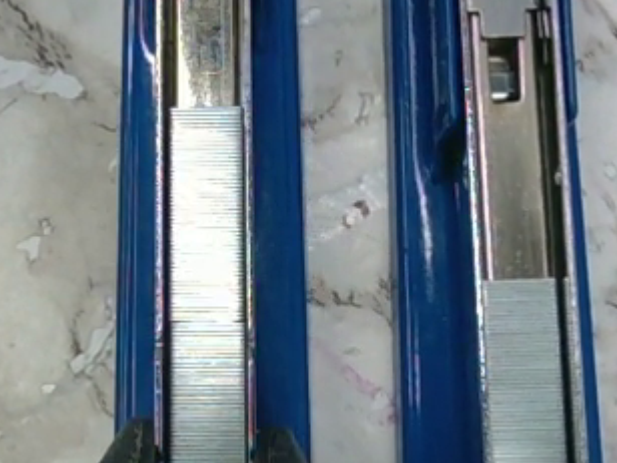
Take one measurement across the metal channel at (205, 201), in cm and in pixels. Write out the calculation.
Physical size ≈ 1.3 cm
Edges: (165, 201), (247, 201)
Apparent size = 247 - 165 = 82 px
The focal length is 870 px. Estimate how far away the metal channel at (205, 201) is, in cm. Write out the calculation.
Depth = focal length × physical size / apparent size = 870 × 1.3 / 82 = 13.8 cm
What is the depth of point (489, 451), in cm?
13.6
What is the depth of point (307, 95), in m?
0.170
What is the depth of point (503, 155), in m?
0.140
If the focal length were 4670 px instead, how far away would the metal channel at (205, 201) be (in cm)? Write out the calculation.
Depth = focal length × physical size / apparent size = 4670 × 1.3 / 82 = 74.0 cm
